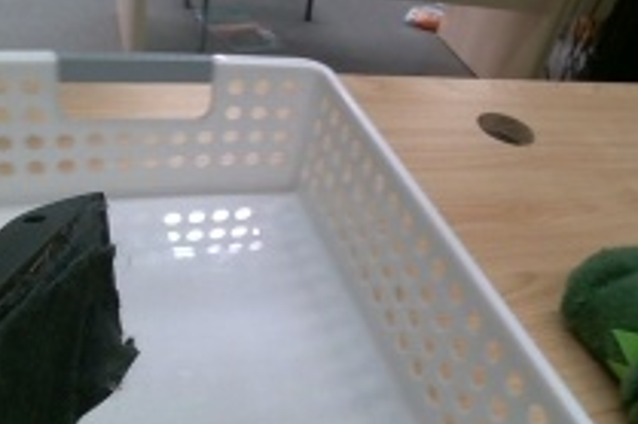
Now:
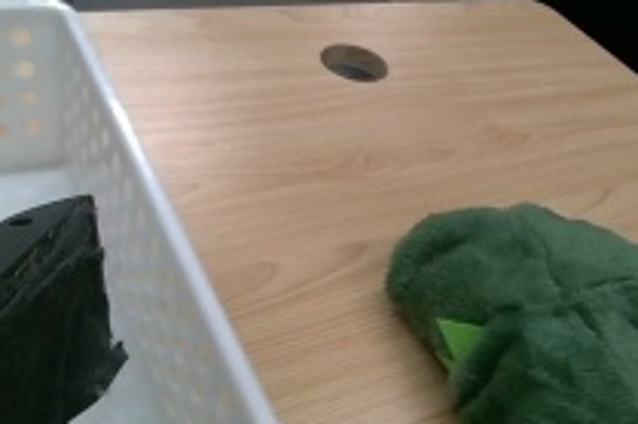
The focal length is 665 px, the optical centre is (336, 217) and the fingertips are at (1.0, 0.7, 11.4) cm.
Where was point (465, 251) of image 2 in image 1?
[635, 278]
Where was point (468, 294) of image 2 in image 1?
out of view
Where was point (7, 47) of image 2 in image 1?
[278, 95]
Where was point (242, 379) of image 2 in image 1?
[538, 362]
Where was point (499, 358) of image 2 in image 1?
out of view
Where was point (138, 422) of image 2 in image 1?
[393, 411]
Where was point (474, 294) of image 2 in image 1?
out of view
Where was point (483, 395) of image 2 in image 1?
out of view
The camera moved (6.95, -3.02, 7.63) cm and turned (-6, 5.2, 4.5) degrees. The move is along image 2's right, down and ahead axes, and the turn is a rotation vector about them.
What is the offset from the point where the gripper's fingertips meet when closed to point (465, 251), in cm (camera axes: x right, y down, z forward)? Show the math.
Same point in image 1: (635, 278)
Lens distortion: small
With the camera's turn undone = (635, 278) rotated by (6, -5.2, -4.5) degrees = (566, 187)
Disparity in x = 566 − 465 = 101 px
Pixels from centre = 566 − 336 = 230 px
Depth = (focal length × move right − pixels from centre × move ahead) / disparity = (665 × 6.95 − 230 × 7.63) / 101 = (4621.75 − 1754.9) / 101 = 2866.85 / 101 = 28.4 cm
Right of the camera = (x − centre x) × depth / focal length = (465 − 336) × 28.4 / 665 = 5.5 cm
Down from the camera = (y − centre y) × depth / focal length = (251 − 217) × 28.4 / 665 = 1.5 cm
Offset = (right, down, depth) − fingertips = (5.5, 1.5, 28.4) − (1.0, 0.7, 11.4) = (4.5, 0.8, 17.0) cm
Would the fingertips close on that exact spot? no
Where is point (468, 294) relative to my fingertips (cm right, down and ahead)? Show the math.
Same point in image 1: out of view, so can't triangulate
Depth by eye ≈ 26.9 cm
Right of the camera = (x − centre x) × depth / focal length = (468 − 336) × 26.9 / 665 = 5.3 cm
Down from the camera = (y − centre y) × depth / focal length = (294 − 217) × 26.9 / 665 = 3.1 cm
Offset = (right, down, depth) − fingertips = (5.3, 3.1, 26.9) − (1.0, 0.7, 11.4) = (4.3, 2.4, 15.5) cm
Would the fingertips close on that exact spot? no
